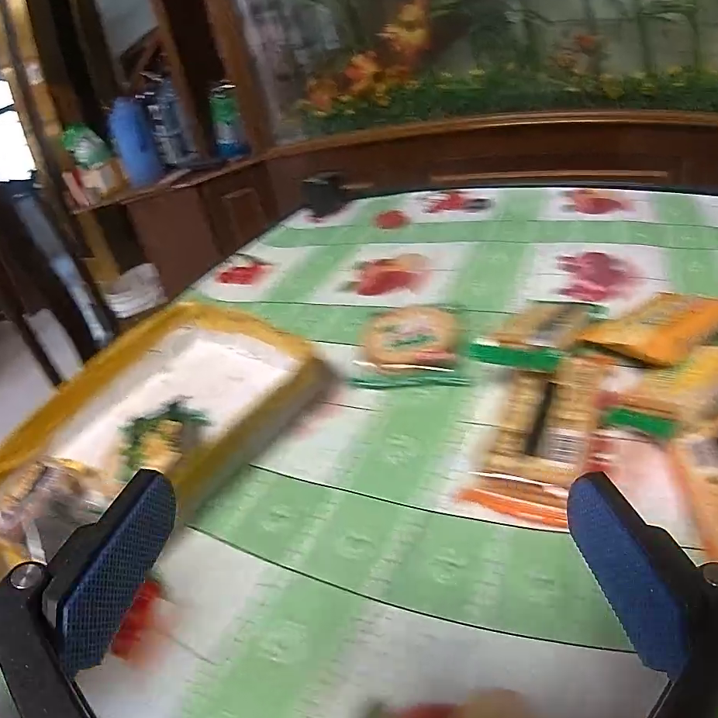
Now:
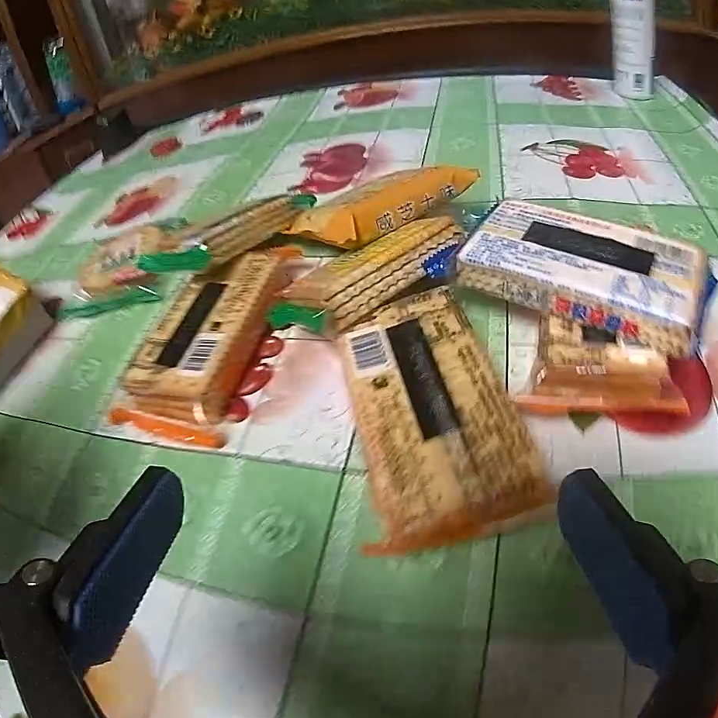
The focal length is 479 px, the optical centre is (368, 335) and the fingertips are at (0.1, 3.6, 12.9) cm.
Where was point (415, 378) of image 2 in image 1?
out of view
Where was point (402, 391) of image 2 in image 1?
out of view
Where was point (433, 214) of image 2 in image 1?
[716, 342]
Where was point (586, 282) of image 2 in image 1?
out of view
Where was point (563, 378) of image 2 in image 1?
out of view
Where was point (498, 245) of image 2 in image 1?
out of view
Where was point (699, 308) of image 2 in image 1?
out of view
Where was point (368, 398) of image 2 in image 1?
[706, 491]
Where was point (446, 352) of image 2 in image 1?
out of view
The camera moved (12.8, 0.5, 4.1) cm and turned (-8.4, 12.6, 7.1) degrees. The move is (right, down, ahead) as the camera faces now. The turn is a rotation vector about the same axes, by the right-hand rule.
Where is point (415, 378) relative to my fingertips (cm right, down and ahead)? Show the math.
In image 1: out of view, so can't triangulate
Depth by eye ≈ 17.9 cm
Right of the camera = (x - centre x) × depth / focal length = (415 - 368) × 17.9 / 479 = 1.8 cm
Down from the camera = (y - centre y) × depth / focal length = (378 - 335) × 17.9 / 479 = 1.6 cm
Offset = (right, down, depth) - fingertips = (1.8, 1.6, 17.9) - (0.1, 3.6, 12.9) = (1.7, -2.0, 5.0) cm
Between the fingers? no
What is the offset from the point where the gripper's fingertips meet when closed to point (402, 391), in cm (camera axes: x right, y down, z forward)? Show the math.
In image 1: out of view, so can't triangulate
Depth by eye ≈ 17.6 cm
Right of the camera = (x - centre x) × depth / focal length = (402 - 368) × 17.6 / 479 = 1.2 cm
Down from the camera = (y - centre y) × depth / focal length = (391 - 335) × 17.6 / 479 = 2.1 cm
Offset = (right, down, depth) - fingertips = (1.2, 2.1, 17.6) - (0.1, 3.6, 12.9) = (1.1, -1.5, 4.7) cm
Between the fingers? no
